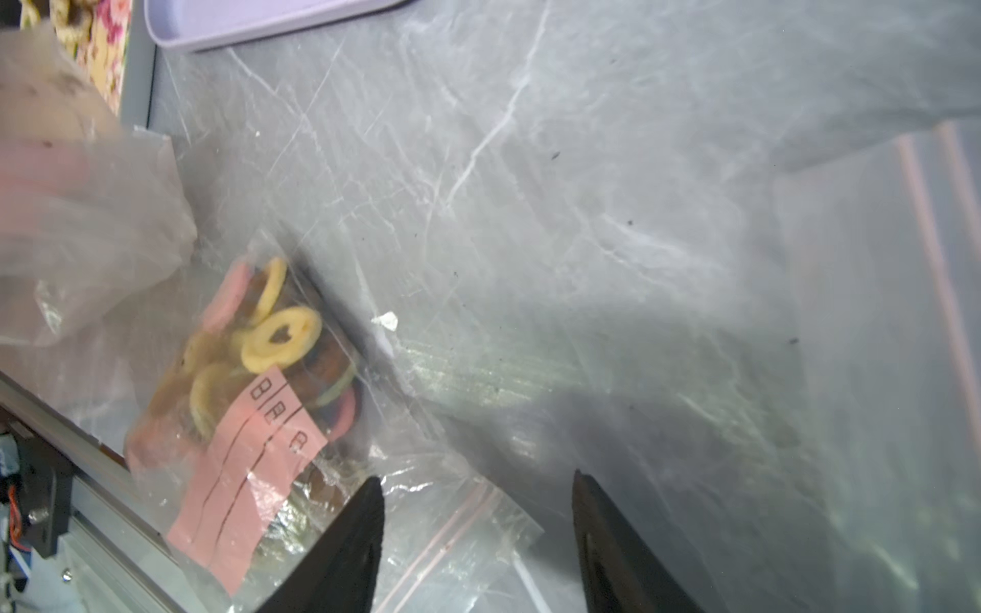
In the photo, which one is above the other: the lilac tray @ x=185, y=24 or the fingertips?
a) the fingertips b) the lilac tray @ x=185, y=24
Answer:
b
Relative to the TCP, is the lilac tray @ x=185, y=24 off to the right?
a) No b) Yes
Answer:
a
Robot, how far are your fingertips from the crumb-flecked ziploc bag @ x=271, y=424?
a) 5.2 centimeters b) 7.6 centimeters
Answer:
b
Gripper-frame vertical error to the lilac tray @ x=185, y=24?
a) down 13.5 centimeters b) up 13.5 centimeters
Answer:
b
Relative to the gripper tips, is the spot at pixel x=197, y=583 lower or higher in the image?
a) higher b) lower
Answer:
b
